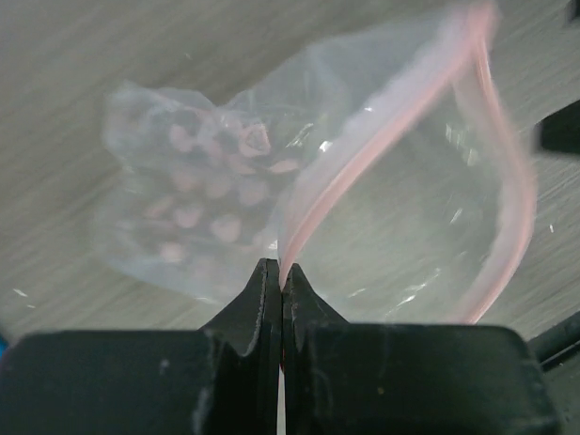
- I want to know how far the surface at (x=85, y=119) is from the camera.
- 35.8 cm.
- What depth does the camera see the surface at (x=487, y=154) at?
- 38.9 cm.
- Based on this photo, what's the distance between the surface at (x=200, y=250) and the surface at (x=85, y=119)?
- 17.0 cm.
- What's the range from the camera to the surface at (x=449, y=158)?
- 38.4 cm.
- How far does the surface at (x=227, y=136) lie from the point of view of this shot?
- 36.1 cm.
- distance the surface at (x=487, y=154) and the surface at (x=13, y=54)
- 48.3 cm.
